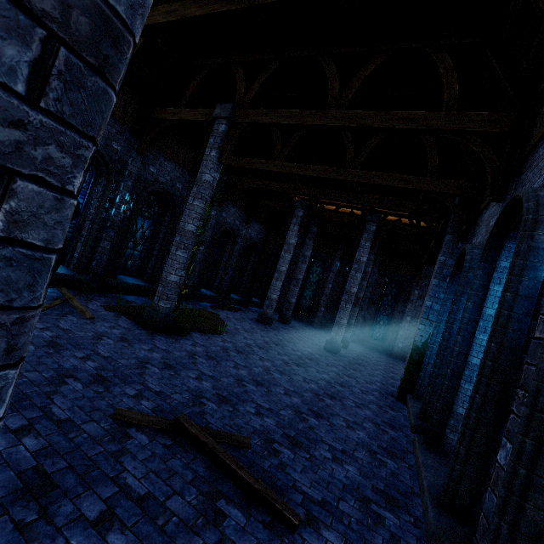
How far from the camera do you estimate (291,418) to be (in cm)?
530

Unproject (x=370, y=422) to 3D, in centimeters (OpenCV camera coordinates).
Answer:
(231, 353, 639)

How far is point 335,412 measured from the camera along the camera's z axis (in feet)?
20.6

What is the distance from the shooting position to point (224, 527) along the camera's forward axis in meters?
2.65

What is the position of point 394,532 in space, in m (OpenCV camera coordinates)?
(1.49, 3.15, 3.29)

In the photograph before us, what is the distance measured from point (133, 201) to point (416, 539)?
11.6 m

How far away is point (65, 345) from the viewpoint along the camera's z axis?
5.25 m

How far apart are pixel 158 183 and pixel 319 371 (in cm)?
955

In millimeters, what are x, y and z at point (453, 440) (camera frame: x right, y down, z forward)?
(2885, 2682, 4324)

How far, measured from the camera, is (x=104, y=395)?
13.4 ft

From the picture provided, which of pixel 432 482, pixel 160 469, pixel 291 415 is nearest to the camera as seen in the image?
pixel 160 469

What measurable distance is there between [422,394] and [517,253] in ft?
18.0

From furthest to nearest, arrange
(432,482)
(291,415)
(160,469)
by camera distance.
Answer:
(291,415) → (432,482) → (160,469)

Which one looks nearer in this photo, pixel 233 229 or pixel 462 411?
pixel 462 411

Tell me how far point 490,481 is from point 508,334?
4.80 ft

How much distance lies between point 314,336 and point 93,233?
12.7m

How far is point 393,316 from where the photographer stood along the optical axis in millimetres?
19750

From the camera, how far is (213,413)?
4.58 meters

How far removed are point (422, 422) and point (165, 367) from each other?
17.9 feet

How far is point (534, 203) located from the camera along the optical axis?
3225 mm

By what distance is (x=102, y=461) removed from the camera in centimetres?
294

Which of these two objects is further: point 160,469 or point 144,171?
point 144,171
